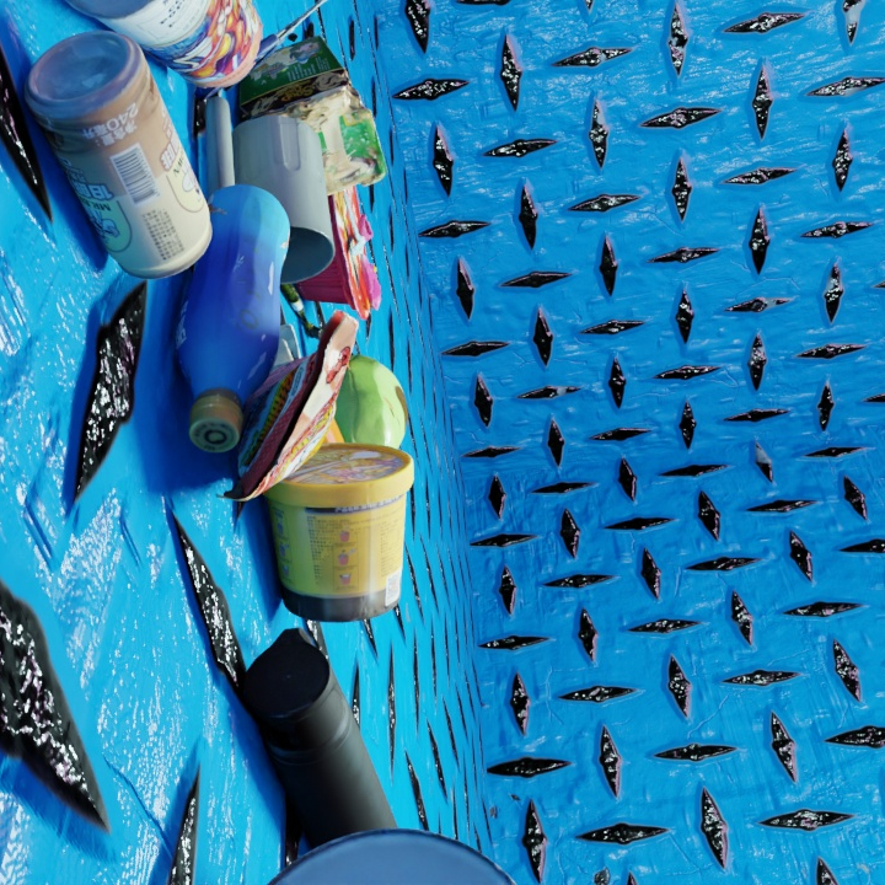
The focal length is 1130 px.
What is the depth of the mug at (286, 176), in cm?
85.7
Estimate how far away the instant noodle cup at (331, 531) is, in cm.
86.8
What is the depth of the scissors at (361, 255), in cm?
113.4
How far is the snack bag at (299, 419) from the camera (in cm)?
72.6
